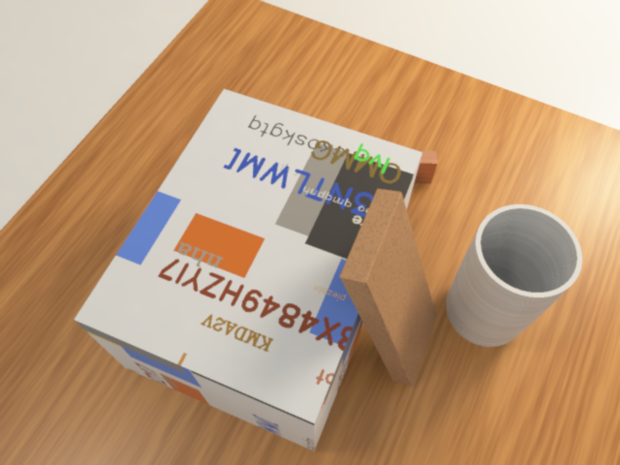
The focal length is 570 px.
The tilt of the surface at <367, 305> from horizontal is 90°.
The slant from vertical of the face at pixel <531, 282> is 2°.
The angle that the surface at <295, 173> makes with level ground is 0°.
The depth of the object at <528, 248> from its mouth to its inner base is 6.6 cm.
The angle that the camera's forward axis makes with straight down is 29°.
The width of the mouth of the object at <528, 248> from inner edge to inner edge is 4.0 cm.
